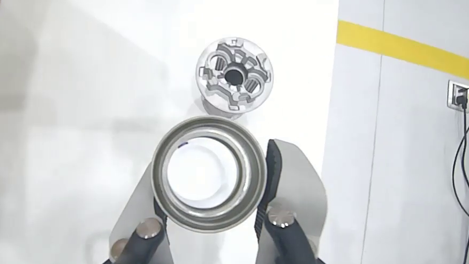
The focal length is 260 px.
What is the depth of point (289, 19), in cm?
26.5
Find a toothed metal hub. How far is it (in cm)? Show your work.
Position in the image: (234, 76)
Edge pixels: (224, 39), (245, 112)
Apparent span = sqrt((245 - 224)^2 + (112 - 39)^2) = 76 px
Physical span ≈ 5.7 cm
Depth = focal length * physical span / apparent span = 260 * 5.7 / 76 = 19.5 cm
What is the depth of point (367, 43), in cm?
98.8
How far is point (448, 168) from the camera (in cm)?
96.5
